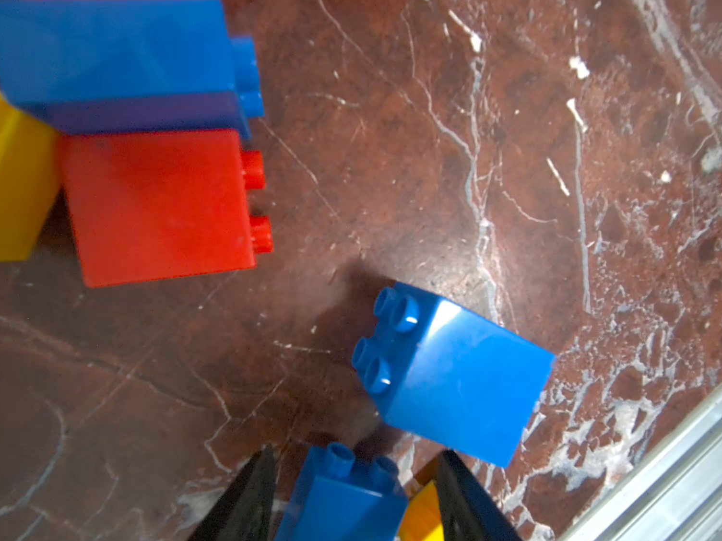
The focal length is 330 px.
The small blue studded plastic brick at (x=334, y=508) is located 0.5 inches from the end effector's fingertips.
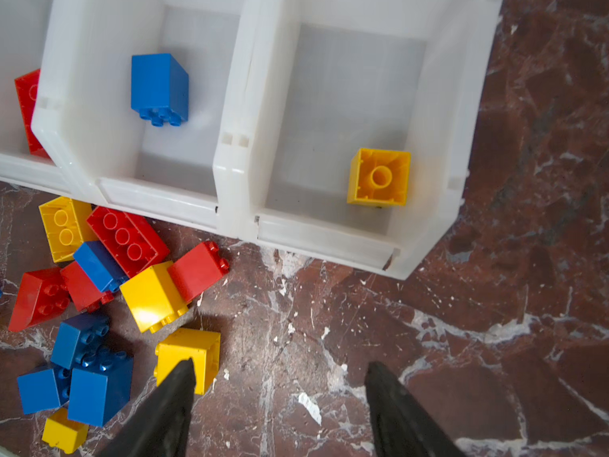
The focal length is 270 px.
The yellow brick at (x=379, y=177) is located 5.2 inches from the end effector's fingertips.
